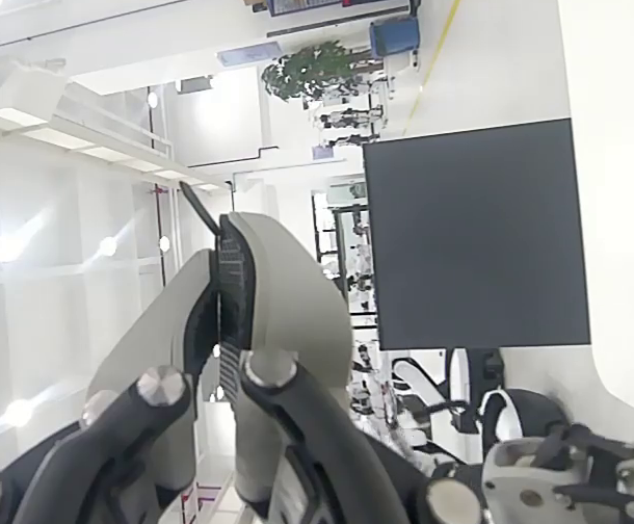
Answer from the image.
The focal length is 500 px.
Query: Which object, point 597,464 or point 464,251, has more distance to the camera?
Result: Point 464,251 sits farther back.
Query: I want to know how far point 296,152 is from the camera. Answer in metres. No need to be exact.
Result: About 7.2 m.
Query: What's the camera depth reading for point 498,12? Answer in metres. No need to be exact.
Result: About 3.2 m from the camera.
Query: What distance is point 506,149 from the camera at? Answer in metres. No need to be exact.
Result: It's 1.8 m away.
